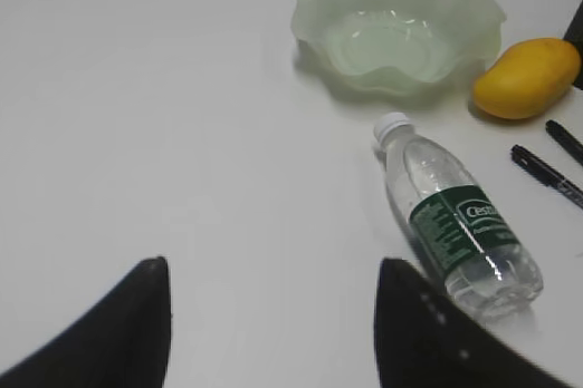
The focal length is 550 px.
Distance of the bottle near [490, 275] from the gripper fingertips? The gap between the jaw tips and the bottle near [490, 275] is about 0.277 meters.
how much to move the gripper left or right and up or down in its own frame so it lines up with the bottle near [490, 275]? The in-plane displacement from the gripper axis to the bottle near [490, 275] amounts to 0.143 meters to the right and 0.125 meters down.
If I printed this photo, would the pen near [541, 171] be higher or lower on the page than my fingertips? The pen near [541, 171] is higher in the photo.
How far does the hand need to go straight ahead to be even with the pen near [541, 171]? The pen near [541, 171] lies ahead of the gripper tips, along the gripper axis, by 0.331 meters.
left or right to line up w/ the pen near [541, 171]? The pen near [541, 171] is positioned to the gripper's right.
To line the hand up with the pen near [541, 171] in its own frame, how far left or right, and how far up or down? The sideways and vertical offset from the gripper's axis to the pen near [541, 171] is 0.232 meters to the right and 0.107 meters down.
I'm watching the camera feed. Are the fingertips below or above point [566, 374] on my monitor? In the photo, the fingertips are above point [566, 374].
